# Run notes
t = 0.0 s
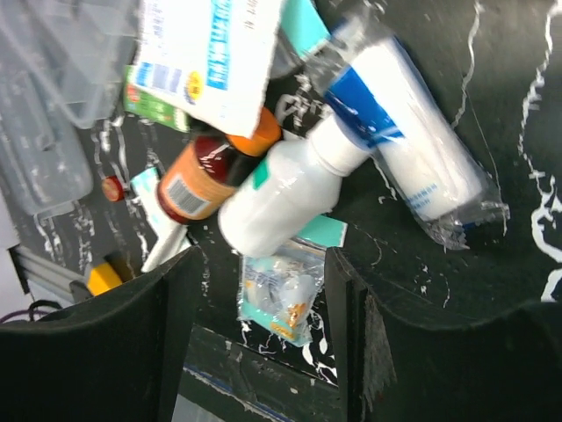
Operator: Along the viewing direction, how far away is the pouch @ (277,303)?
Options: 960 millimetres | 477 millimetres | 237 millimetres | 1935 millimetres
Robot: 237 millimetres
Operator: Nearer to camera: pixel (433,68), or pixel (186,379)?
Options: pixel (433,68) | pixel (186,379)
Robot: pixel (433,68)
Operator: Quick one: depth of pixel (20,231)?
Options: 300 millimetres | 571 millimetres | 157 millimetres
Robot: 571 millimetres
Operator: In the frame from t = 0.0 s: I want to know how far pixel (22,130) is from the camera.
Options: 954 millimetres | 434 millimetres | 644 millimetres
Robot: 434 millimetres
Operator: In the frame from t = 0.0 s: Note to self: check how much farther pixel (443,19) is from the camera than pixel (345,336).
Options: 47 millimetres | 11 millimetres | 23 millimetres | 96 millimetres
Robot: 47 millimetres
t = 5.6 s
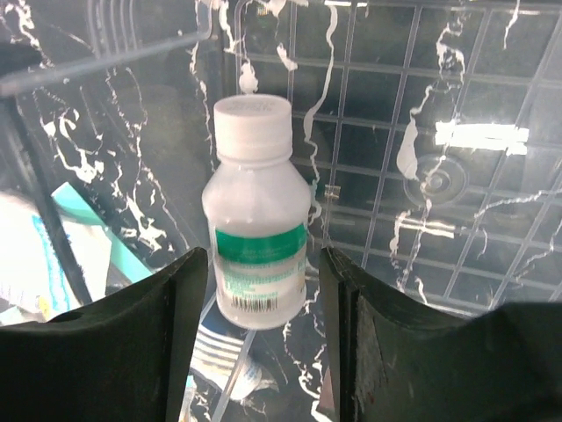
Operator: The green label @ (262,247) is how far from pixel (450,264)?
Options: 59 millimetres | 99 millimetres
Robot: 99 millimetres
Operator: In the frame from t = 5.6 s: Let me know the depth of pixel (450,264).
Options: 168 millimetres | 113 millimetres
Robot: 168 millimetres
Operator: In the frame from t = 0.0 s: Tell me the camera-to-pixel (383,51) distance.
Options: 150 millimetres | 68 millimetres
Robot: 150 millimetres
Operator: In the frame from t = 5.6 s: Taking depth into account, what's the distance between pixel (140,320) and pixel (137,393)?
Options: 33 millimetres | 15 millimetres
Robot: 15 millimetres
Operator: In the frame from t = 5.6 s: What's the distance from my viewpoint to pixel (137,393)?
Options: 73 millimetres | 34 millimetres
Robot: 73 millimetres
